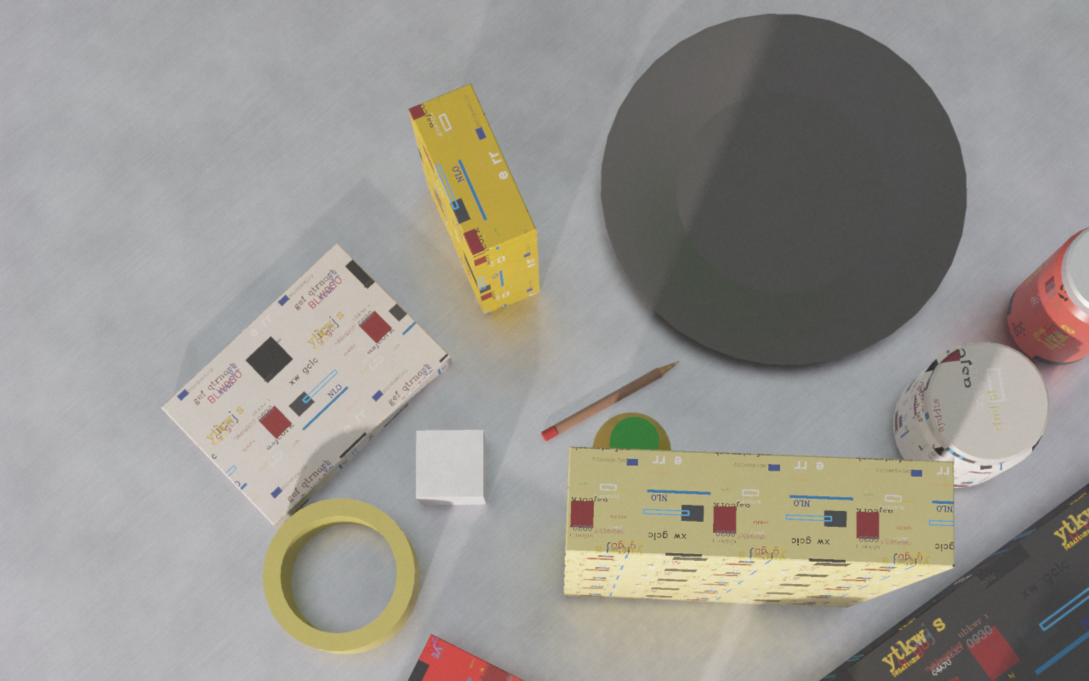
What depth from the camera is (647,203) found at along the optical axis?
1.23 metres

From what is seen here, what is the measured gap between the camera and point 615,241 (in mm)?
1219

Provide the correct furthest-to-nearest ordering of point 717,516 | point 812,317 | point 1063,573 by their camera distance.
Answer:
point 812,317, point 1063,573, point 717,516

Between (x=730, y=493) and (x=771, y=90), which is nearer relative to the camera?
(x=730, y=493)

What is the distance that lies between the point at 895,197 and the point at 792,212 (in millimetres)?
73

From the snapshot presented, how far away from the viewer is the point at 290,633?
113.8 cm

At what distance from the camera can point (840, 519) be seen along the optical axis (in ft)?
2.85

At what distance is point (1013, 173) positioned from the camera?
49.13 inches

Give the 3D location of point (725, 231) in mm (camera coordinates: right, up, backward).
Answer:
(127, 77, -1237)

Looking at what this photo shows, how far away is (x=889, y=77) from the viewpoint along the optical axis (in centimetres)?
124.7

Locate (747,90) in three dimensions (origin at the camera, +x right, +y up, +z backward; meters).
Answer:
(0.145, 0.178, -1.257)

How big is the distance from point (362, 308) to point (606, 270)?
17.2cm

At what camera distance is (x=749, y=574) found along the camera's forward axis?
0.95 m

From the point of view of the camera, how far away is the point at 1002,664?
1.12 meters

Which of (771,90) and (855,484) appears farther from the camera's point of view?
(771,90)

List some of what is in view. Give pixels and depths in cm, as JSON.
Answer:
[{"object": "pen", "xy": [606, 402], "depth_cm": 120.9}]

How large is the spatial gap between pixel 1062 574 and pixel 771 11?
1.466 ft

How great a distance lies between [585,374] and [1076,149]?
385 mm
